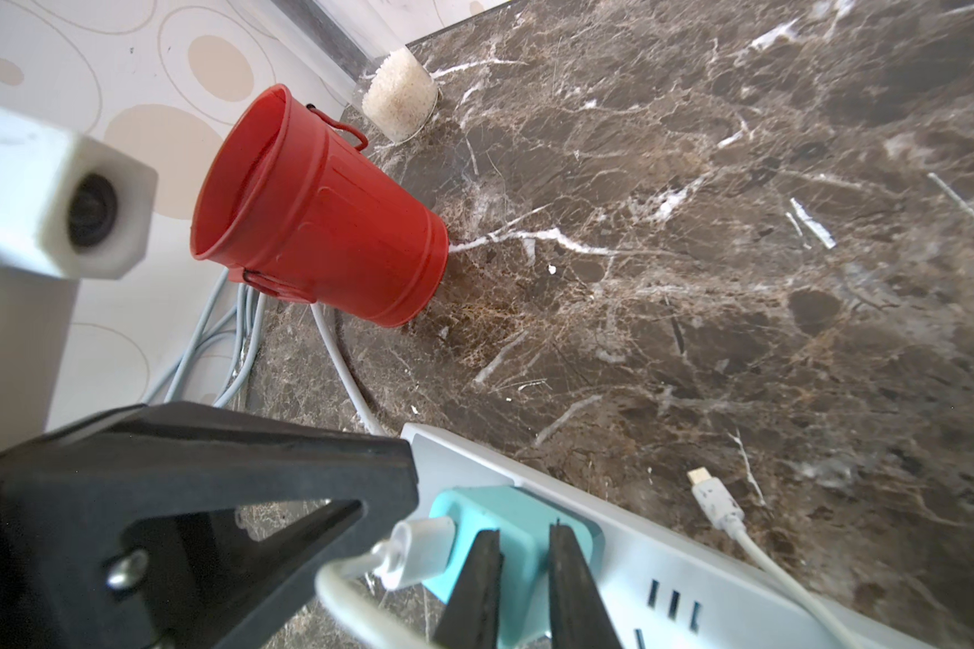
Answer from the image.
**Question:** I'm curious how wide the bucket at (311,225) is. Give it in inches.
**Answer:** 3.5 in

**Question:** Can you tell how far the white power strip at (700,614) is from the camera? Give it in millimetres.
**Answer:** 112 mm

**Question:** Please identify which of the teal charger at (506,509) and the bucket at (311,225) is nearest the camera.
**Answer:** the teal charger

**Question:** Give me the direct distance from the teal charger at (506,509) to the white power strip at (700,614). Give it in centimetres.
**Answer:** 6.6 cm

